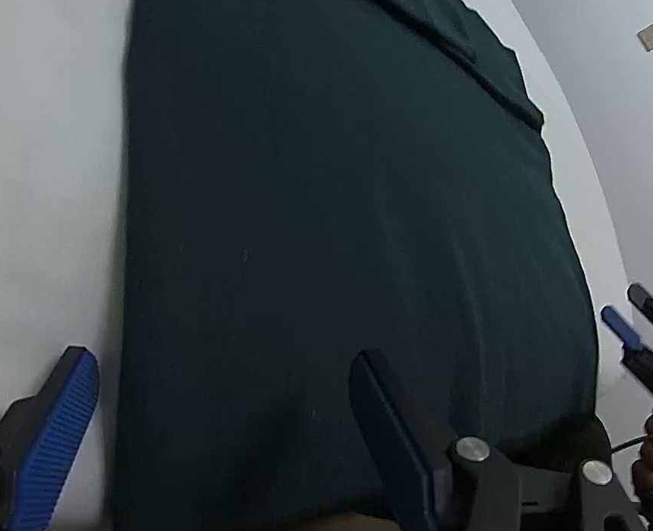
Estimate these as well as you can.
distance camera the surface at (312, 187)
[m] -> around 0.181 m
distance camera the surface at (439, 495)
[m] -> around 0.073 m
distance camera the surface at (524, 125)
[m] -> around 0.477 m
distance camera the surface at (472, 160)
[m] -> around 0.311 m
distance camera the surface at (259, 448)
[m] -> around 0.135 m
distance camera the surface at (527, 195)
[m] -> around 0.381 m
